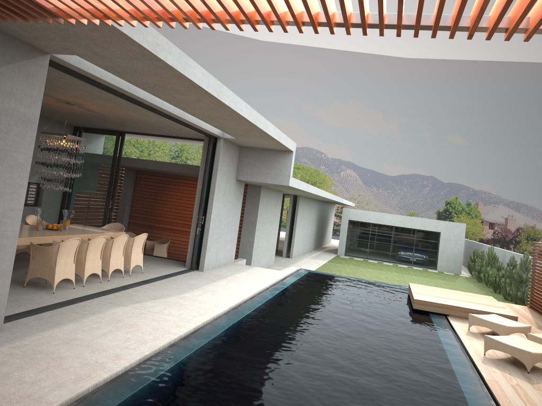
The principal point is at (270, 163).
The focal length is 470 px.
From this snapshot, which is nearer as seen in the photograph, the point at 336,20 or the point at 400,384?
the point at 336,20

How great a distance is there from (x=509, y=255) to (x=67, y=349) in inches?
774

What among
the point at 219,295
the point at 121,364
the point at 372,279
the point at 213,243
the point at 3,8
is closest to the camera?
the point at 3,8

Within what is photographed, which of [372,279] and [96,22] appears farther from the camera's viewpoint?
[372,279]

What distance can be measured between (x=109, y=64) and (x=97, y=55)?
0.34m

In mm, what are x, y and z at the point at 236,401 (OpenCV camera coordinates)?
(-317, 2208, 4339)

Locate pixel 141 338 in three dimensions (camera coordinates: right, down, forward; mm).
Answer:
(-1596, 2143, 5745)

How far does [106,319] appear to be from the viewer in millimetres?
6342

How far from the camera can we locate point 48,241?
798 centimetres

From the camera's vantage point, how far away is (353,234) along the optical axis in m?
27.4

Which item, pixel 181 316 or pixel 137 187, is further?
pixel 137 187

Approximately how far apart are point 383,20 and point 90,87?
5.66 metres

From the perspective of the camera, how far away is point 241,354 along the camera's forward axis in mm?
5644

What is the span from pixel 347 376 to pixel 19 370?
3.42 metres

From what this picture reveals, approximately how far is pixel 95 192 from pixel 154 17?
10.5m

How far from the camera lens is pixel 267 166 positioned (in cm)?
1257

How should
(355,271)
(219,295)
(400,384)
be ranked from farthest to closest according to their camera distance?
(355,271)
(219,295)
(400,384)

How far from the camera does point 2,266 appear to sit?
525cm

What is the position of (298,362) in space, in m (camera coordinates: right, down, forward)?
(0.33, 2.40, 5.63)

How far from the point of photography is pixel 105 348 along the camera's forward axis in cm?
522

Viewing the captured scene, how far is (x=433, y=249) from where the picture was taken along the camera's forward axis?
26.2m

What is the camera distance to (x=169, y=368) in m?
4.91

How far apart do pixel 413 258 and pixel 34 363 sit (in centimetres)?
2441
